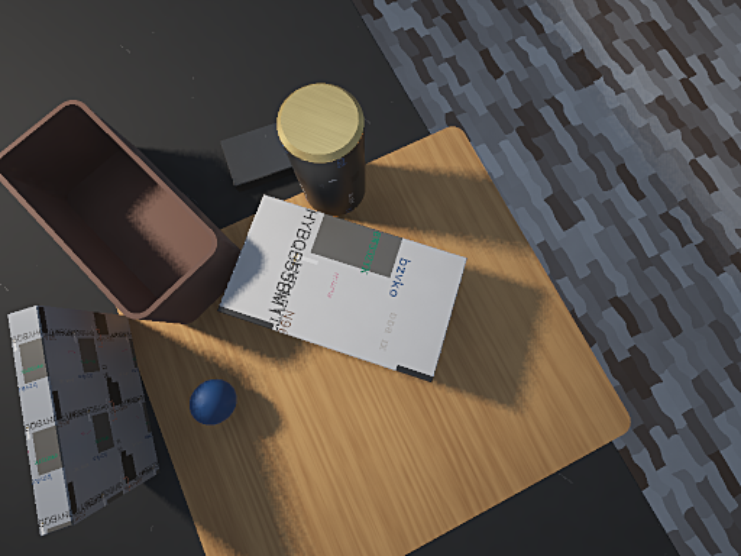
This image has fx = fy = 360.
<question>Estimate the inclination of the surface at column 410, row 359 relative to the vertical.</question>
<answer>90°</answer>
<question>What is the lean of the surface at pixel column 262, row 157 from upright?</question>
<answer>90°</answer>
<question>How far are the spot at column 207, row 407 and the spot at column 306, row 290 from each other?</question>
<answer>131 millimeters</answer>
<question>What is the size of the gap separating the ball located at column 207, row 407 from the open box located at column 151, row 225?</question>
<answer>62 millimeters</answer>
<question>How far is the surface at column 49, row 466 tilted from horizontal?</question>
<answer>0°</answer>
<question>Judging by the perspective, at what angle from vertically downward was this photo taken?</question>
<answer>10°</answer>
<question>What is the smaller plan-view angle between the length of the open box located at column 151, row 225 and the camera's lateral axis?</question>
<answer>44°</answer>
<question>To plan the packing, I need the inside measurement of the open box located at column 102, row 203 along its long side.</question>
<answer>193 millimeters</answer>
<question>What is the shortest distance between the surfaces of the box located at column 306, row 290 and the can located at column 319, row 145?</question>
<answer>14 millimeters</answer>
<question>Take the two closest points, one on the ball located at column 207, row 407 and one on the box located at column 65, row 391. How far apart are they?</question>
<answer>51 millimeters</answer>
